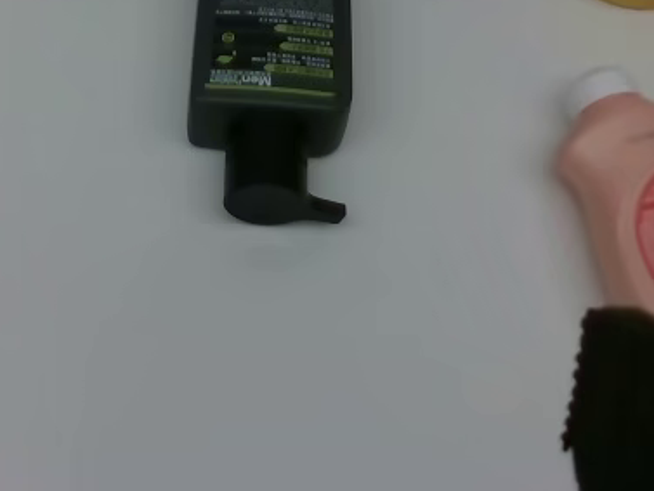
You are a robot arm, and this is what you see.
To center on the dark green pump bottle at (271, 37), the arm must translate right.
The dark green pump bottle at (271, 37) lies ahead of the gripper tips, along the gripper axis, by 292 millimetres.
